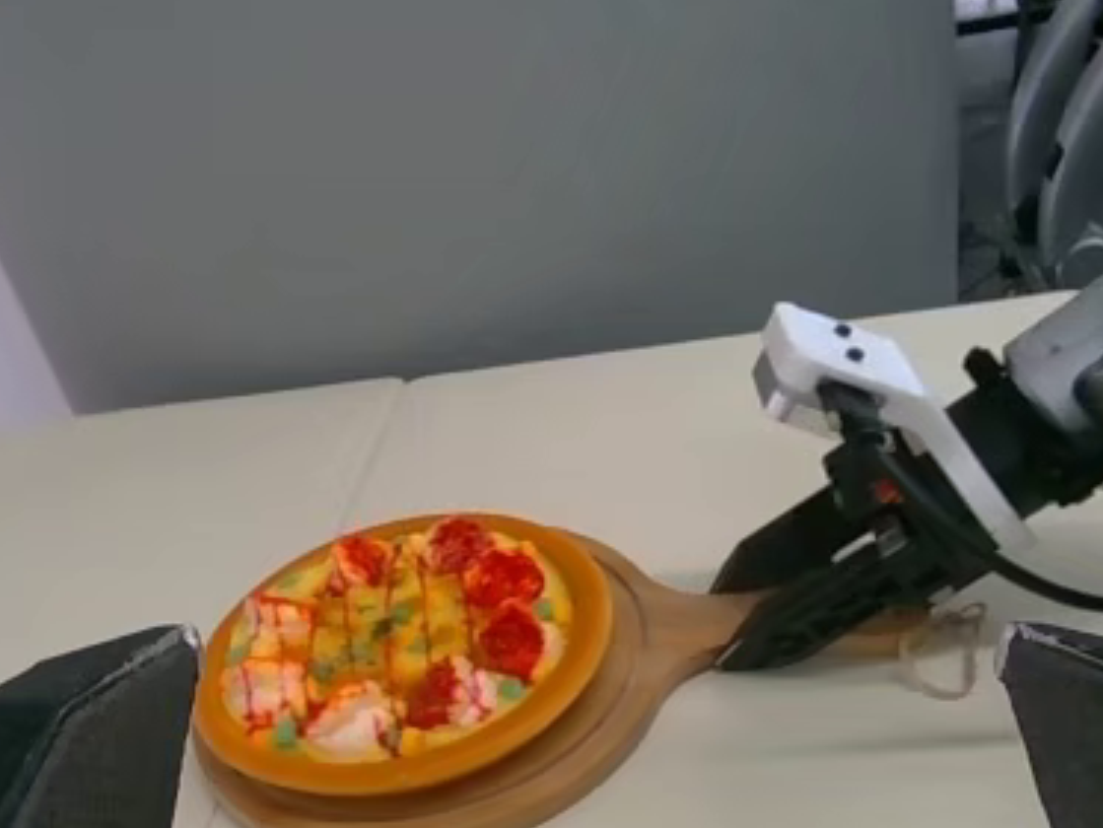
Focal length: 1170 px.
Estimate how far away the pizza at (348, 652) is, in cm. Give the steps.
Real size ≈ 14.3 cm
Opposite edges: (219, 677), (576, 610)
Size in pixels = √((576 - 219)² + (677 - 610)²) = 363 px
Distance from the camera = focal length · real size / size in pixels = 1170 · 14.3 / 363 = 46.1 cm
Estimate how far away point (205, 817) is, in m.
0.444
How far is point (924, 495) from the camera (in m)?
0.369
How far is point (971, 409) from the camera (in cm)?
39.1
